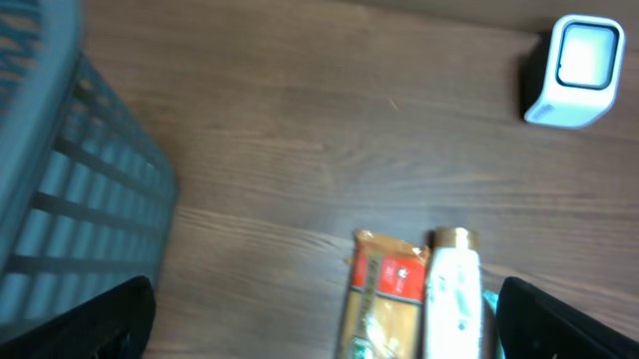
Question: Which way should I jog the tool to line it up with the grey plastic basket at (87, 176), left or right?
Answer: Looks like left.

